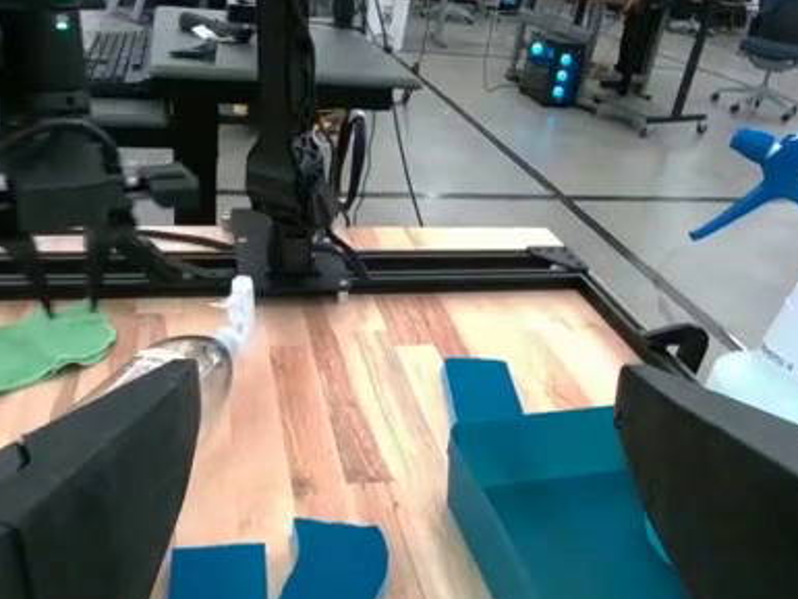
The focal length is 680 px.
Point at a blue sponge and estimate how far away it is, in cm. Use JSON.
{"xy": [336, 581], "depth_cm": 45.0}
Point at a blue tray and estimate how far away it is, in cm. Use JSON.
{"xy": [585, 585], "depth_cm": 47.7}
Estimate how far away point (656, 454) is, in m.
0.095
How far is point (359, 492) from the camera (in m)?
0.535
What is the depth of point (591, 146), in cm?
448.7
